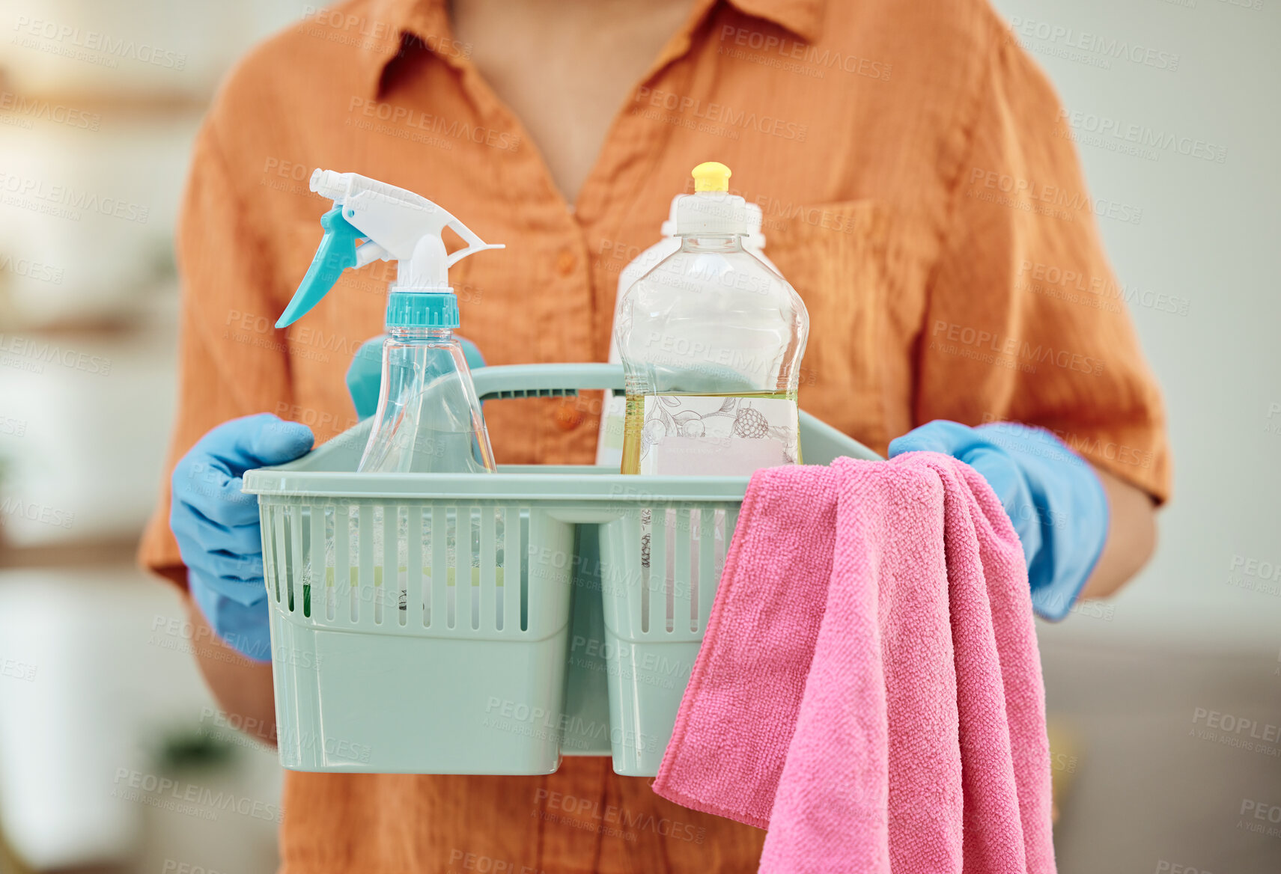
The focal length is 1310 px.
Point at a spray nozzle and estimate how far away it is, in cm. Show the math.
Pixel: (385, 241)
Opposite edges: (322, 225), (501, 246)
Span in pixels = √((501 − 322)² + (246 − 225)²) = 180 px
True span ≈ 8.4 cm
Depth = focal length × true span / span in pixels = 1310 × 8.4 / 180 = 61.1 cm
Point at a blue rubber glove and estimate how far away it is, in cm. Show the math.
Pixel: (230, 524)
Opposite edges: (223, 639), (236, 419)
Span in pixels = √((236 − 223)² + (639 − 419)²) = 220 px
True span ≈ 11.6 cm
Depth = focal length × true span / span in pixels = 1310 × 11.6 / 220 = 69.1 cm
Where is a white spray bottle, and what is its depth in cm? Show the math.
Pixel: (414, 322)
Opposite edges: (363, 176), (447, 471)
Span in pixels = √((447 − 363)² + (471 − 176)²) = 307 px
True span ≈ 14.6 cm
Depth = focal length × true span / span in pixels = 1310 × 14.6 / 307 = 62.3 cm
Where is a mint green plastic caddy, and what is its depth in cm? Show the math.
Pixel: (491, 604)
Opposite edges: (275, 640), (875, 456)
Span in pixels = √((875 − 275)² + (640 − 456)²) = 628 px
True span ≈ 27.3 cm
Depth = focal length × true span / span in pixels = 1310 × 27.3 / 628 = 56.9 cm
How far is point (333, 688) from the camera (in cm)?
57.5
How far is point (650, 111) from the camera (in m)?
0.847
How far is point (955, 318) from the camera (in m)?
0.881
